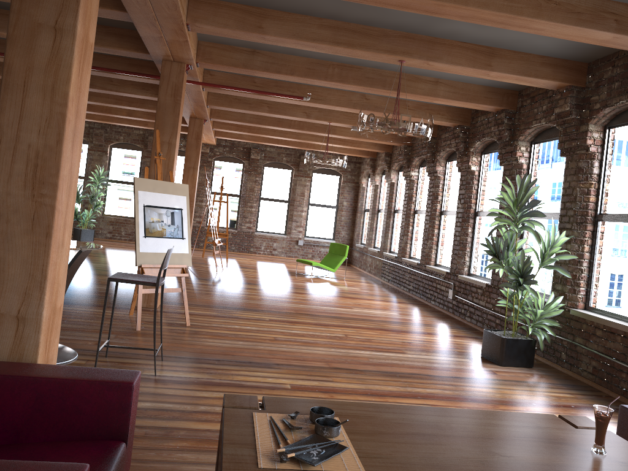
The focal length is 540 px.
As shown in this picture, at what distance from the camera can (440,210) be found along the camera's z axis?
10248 mm

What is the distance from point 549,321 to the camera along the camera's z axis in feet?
19.0

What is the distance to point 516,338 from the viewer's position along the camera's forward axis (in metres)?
5.98

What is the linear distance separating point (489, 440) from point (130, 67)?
7490mm

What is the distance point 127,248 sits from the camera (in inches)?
545

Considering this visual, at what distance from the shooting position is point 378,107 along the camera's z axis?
551 centimetres

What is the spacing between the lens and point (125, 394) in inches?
88.3

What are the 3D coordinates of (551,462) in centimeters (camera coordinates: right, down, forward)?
(89, 94, 204)

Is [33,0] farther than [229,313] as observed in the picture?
No

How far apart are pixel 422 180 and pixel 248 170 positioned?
6.19 m

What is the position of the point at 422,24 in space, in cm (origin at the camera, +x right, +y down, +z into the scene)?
(109, -185, 543)

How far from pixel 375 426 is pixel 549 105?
221 inches

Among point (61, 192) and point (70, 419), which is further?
point (61, 192)

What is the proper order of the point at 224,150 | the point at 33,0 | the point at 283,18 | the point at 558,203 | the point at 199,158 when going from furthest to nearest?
the point at 224,150
the point at 199,158
the point at 558,203
the point at 283,18
the point at 33,0

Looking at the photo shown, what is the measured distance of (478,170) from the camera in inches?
347

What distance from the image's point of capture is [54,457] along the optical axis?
2.03 meters

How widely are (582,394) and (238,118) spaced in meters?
8.24

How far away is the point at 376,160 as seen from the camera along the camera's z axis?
48.2 ft

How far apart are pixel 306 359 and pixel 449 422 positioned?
2.95 metres

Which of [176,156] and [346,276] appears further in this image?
[346,276]

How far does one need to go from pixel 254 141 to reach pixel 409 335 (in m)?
8.59

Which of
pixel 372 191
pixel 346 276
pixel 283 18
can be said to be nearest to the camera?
pixel 283 18

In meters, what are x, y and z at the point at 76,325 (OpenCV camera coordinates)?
(-2.39, 1.16, 5.45)
